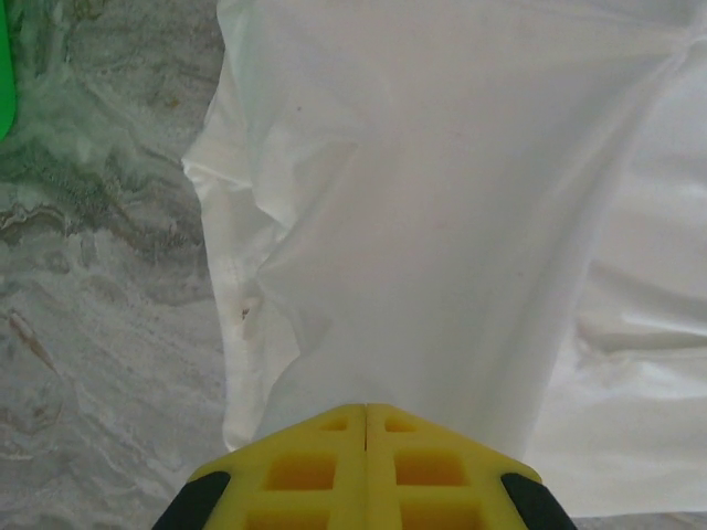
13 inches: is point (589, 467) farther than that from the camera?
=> Nope.
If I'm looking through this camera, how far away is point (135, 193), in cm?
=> 25.3 centimeters.
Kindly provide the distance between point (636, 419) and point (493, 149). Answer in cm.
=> 15.2 centimeters.
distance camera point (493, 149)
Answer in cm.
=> 19.6 centimeters.
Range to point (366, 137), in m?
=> 0.197 meters.
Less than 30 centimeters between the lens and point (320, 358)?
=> Yep.
